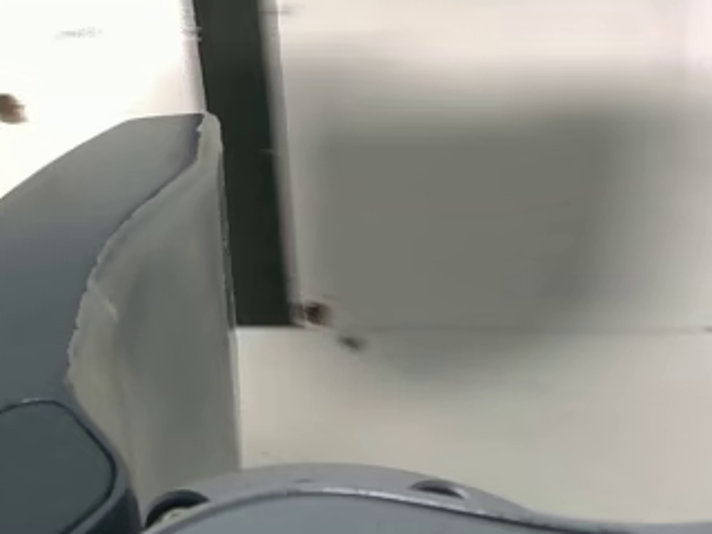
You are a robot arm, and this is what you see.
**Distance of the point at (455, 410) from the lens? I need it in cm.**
Looks like 27.5 cm.

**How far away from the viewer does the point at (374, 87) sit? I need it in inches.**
The camera is 8.5 in from the point at (374, 87).

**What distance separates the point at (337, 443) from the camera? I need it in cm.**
Depth: 28.4 cm.

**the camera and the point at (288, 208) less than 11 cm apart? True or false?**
False

